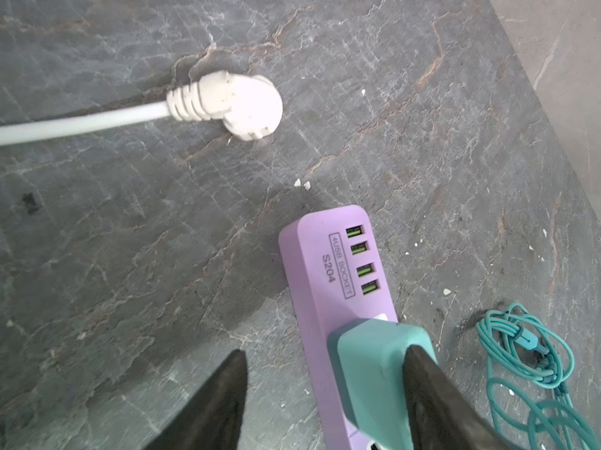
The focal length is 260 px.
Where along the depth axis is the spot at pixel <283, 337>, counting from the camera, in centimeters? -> 15.7 cm.
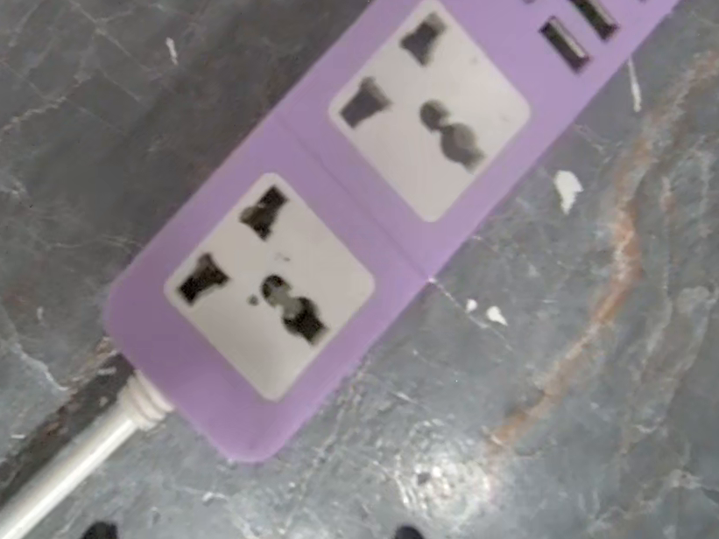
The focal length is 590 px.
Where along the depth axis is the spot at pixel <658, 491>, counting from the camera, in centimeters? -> 19.2 cm.
